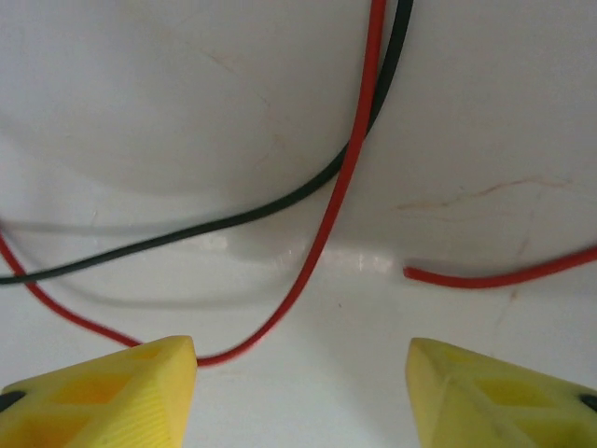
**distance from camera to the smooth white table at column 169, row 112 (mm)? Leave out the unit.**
100

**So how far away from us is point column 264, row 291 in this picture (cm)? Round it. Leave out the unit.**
12

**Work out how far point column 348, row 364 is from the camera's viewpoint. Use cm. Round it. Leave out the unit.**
13

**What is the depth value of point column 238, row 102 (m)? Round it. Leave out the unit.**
0.10

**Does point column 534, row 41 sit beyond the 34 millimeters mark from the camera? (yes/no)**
yes

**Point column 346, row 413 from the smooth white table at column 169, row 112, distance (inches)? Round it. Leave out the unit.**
5

